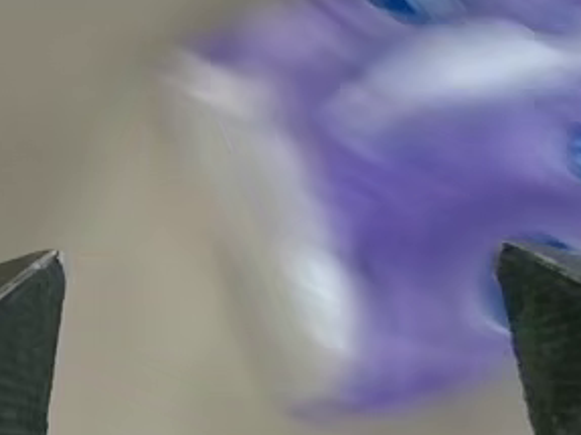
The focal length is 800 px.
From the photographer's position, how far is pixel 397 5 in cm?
18.1

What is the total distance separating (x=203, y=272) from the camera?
166 mm

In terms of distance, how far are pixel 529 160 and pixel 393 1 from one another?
0.046 m

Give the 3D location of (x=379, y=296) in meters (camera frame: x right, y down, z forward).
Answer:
(0.018, 0.016, 0.165)

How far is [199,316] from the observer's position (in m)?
0.161

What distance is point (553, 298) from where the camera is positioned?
9.0 cm

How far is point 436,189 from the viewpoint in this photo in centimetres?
17.0

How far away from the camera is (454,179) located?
17.0 centimetres

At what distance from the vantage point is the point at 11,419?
0.256 ft

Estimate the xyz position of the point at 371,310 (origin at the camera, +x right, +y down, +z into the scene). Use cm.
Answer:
(1.6, 1.9, 16.4)

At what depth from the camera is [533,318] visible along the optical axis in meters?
0.096

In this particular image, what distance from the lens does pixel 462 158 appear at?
0.558ft

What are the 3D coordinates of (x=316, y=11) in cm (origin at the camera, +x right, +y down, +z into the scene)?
(0.6, -4.6, 17.8)
